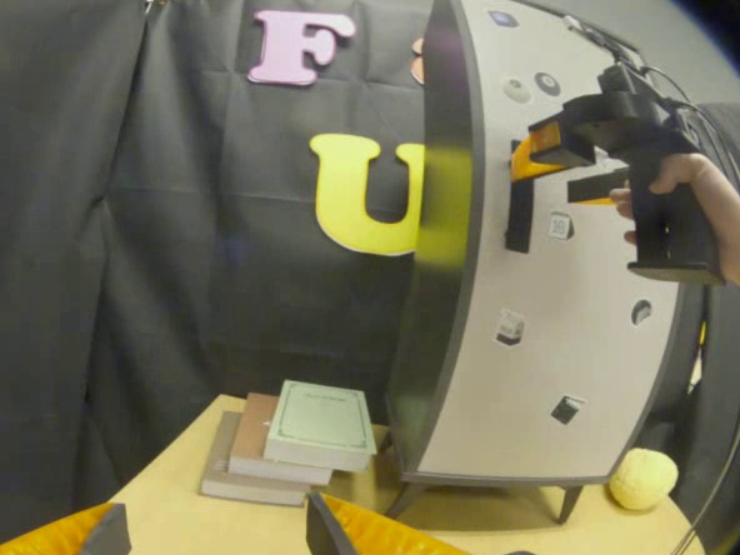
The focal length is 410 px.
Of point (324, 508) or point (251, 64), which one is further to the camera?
point (251, 64)

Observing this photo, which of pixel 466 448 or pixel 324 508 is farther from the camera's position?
pixel 466 448

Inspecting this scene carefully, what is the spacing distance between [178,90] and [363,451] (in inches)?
41.59

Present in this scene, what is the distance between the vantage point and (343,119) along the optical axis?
0.96m

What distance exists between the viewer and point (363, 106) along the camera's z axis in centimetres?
97.3

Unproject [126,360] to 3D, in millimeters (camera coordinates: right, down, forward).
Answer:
(-593, 237, 834)

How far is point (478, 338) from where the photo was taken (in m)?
0.49

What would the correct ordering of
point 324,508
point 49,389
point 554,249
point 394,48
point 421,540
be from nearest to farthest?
point 421,540 < point 324,508 < point 554,249 < point 49,389 < point 394,48

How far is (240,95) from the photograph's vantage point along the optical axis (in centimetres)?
92.0

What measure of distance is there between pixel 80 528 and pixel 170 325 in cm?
87.8

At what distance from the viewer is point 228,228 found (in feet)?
2.96

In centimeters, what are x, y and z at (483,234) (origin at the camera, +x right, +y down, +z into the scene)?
(14.4, -6.0, 48.2)

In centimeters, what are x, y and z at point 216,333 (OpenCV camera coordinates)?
(-36.6, 15.4, 90.3)

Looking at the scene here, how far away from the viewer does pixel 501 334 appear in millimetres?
494

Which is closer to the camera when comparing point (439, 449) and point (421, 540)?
point (421, 540)

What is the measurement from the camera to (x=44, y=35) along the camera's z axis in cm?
52.7

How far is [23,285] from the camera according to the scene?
569mm

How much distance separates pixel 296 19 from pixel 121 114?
2.019ft

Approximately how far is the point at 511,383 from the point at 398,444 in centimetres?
22.0

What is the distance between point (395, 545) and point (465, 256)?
1.379 ft

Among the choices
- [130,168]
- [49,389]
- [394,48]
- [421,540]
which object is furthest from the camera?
[394,48]

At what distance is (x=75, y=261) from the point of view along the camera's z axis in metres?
0.71

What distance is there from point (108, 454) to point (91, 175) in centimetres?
87.0
